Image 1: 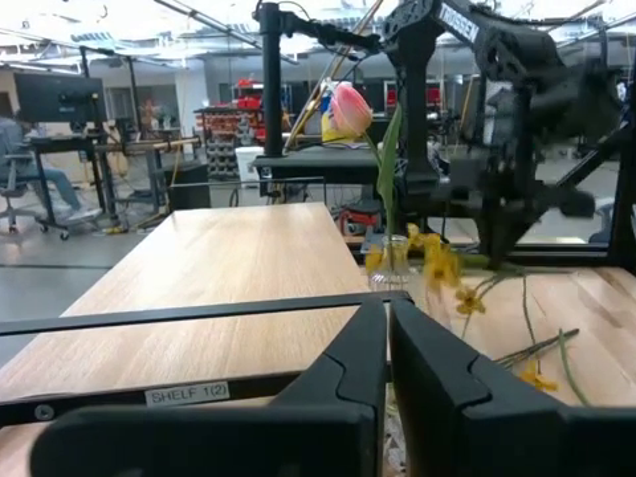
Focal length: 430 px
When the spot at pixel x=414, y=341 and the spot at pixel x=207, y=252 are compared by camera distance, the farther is the spot at pixel x=207, y=252.
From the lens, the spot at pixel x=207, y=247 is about 403 millimetres away.
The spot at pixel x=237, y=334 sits 235 millimetres from the camera.
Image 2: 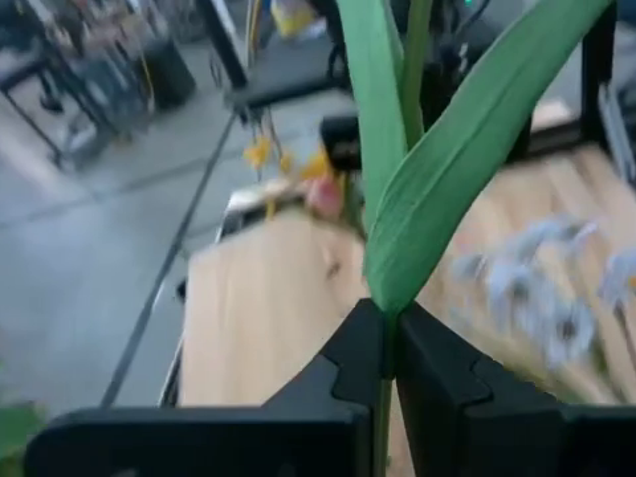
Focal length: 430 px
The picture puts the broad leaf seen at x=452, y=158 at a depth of 95 millimetres.
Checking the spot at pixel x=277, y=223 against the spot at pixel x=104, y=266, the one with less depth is the spot at pixel x=277, y=223.
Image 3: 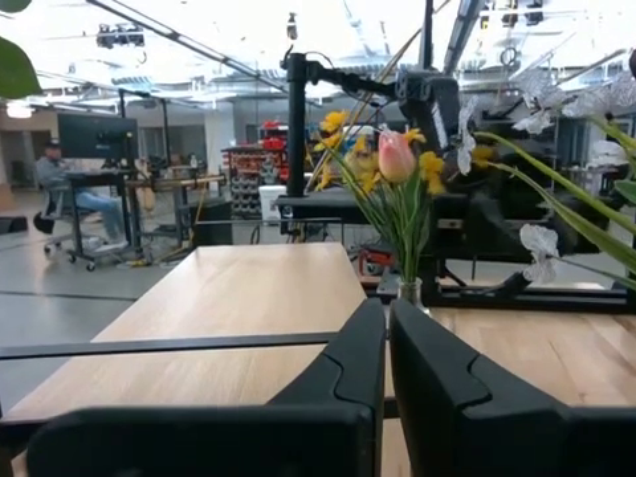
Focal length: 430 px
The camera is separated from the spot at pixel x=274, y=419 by 35 millimetres.
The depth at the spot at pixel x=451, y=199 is 454 millimetres.
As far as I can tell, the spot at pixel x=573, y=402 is 458 millimetres from the camera.
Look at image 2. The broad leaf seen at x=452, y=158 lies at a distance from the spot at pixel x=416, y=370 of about 47 millimetres.
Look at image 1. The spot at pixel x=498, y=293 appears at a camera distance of 627 millimetres.
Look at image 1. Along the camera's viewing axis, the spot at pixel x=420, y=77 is 662 millimetres out.
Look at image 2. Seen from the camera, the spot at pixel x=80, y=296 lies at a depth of 2534 millimetres.
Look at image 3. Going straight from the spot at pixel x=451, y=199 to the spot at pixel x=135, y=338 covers 329 millimetres.
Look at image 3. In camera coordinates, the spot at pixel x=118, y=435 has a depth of 36 millimetres.
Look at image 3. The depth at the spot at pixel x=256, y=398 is 220 millimetres.
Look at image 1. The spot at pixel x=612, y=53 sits 403 millimetres from the camera.
